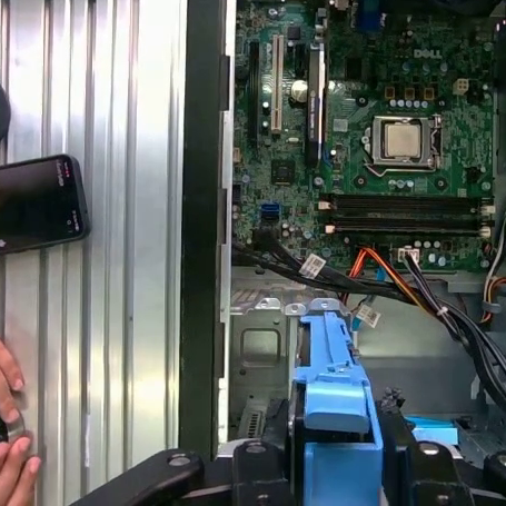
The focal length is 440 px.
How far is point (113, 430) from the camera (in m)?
0.412
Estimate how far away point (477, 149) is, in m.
0.409
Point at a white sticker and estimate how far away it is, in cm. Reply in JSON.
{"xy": [314, 261], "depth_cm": 32.8}
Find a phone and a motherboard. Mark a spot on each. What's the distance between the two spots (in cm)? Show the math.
Phone: pixel (28, 205), depth ≈ 39.5 cm
Motherboard: pixel (364, 122), depth ≈ 40.4 cm
Gap in the image plane ≈ 31.5 cm
Depth gap = 40.4 - 39.5 = 0.9 cm
Total distance = √(gap in the image plane² + depth gap²) = √(31.5² + 0.9²) = 31.5 cm
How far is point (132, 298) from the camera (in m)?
0.412
